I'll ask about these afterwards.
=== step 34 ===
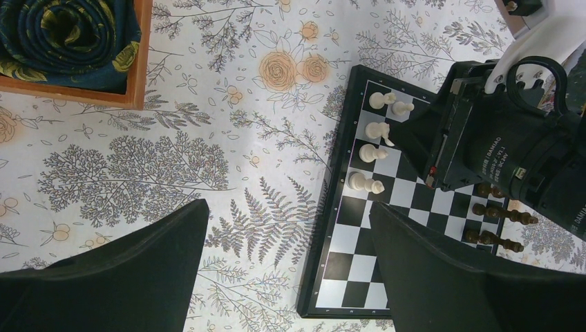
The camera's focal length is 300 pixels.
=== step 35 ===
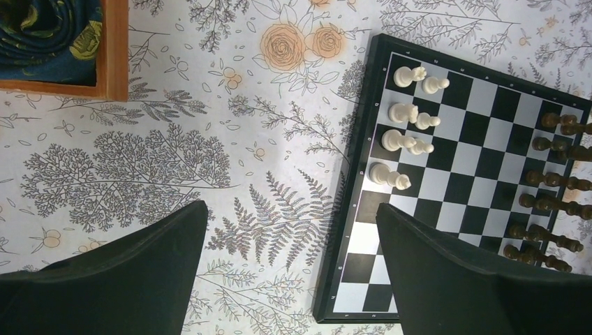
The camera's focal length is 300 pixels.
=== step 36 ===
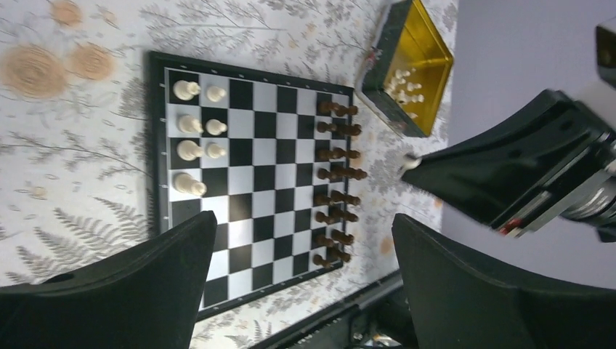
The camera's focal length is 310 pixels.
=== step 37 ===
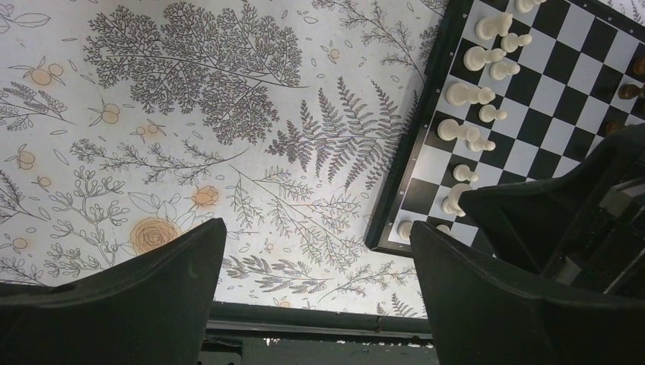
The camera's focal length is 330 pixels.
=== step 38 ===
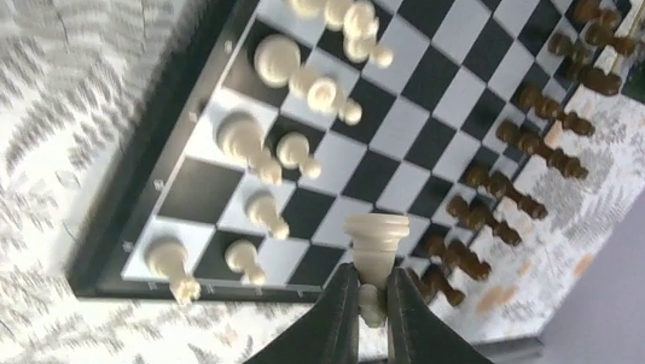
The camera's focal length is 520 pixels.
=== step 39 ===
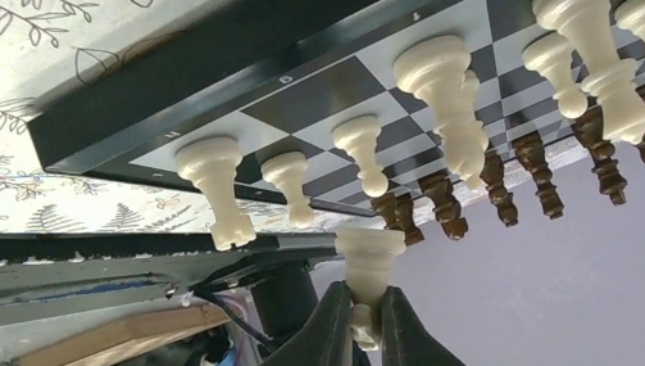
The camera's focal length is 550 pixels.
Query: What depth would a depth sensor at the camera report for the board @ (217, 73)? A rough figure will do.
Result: 13 cm
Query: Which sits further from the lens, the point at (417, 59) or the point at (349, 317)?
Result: the point at (417, 59)
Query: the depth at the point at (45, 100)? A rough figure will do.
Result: 14 cm
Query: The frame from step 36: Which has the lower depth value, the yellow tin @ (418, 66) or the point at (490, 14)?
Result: the yellow tin @ (418, 66)
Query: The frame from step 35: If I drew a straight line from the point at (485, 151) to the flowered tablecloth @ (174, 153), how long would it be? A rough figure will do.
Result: 31 cm
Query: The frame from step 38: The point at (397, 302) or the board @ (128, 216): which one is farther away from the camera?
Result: the board @ (128, 216)
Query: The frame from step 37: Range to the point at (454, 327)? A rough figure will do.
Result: 10 cm
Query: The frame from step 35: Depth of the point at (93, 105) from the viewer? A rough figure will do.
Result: 23 cm
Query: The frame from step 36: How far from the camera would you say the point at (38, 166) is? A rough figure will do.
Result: 25 cm
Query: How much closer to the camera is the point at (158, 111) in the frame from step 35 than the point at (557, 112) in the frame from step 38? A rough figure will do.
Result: 10 cm
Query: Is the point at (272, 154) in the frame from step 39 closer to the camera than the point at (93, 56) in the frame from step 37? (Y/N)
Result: Y
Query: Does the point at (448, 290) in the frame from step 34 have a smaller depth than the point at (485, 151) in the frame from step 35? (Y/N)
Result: Y
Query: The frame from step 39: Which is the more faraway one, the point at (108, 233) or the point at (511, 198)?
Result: the point at (511, 198)
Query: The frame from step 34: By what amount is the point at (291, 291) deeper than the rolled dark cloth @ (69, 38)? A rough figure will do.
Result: 12 cm
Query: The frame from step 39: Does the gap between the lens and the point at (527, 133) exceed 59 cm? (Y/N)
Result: N
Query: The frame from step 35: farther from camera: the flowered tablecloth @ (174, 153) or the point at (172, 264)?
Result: the flowered tablecloth @ (174, 153)
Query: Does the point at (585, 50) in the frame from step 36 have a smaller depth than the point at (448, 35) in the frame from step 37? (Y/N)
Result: N
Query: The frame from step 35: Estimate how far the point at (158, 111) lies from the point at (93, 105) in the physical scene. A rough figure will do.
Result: 5 cm
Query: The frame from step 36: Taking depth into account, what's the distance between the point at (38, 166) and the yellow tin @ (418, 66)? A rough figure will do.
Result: 58 cm
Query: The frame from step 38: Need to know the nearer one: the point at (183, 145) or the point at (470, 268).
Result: the point at (183, 145)
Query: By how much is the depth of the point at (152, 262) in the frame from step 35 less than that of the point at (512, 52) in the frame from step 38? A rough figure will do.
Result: 22 cm
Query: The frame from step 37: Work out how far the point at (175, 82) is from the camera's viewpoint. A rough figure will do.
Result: 25 cm
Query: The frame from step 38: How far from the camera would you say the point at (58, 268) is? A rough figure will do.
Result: 24 cm
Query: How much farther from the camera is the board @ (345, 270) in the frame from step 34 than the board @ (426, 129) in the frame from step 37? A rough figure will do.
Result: 4 cm
